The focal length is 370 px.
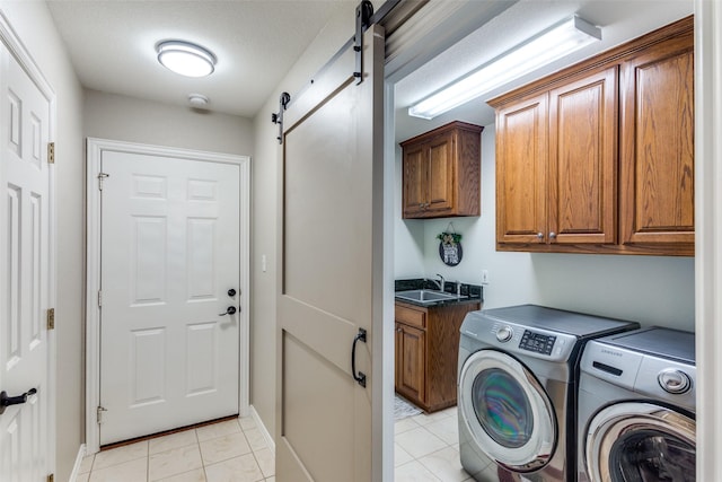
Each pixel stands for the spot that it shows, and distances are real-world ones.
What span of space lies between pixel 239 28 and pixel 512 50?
1282 mm

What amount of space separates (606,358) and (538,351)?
294 mm

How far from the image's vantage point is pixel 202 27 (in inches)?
65.9

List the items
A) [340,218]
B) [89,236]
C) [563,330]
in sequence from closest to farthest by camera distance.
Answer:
[340,218] < [563,330] < [89,236]

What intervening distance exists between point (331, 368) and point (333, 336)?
14 centimetres

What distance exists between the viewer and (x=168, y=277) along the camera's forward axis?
2.56 metres

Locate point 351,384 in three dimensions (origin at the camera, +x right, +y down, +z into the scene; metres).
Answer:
(-0.03, 0.49, 1.25)

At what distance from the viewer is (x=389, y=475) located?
1.18 metres

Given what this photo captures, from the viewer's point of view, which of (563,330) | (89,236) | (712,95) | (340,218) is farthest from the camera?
(89,236)

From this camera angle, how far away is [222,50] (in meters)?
1.87

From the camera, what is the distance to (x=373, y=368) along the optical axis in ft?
3.69

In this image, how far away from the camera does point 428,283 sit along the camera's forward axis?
3740 millimetres

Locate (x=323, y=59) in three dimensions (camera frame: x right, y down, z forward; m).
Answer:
(-0.17, -0.83, 1.68)

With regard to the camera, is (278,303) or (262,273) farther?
(262,273)

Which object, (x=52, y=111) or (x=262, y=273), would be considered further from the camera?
(x=262, y=273)

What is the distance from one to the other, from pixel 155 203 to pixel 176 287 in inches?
23.5

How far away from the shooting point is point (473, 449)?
2.17 meters

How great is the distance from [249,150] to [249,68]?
2.82 feet

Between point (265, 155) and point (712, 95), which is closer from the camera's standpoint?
point (712, 95)

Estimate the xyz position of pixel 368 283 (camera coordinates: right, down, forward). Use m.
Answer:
(0.02, 0.13, 1.13)

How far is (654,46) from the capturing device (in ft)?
5.41

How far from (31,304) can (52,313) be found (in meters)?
0.28

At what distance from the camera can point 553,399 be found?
1.76m
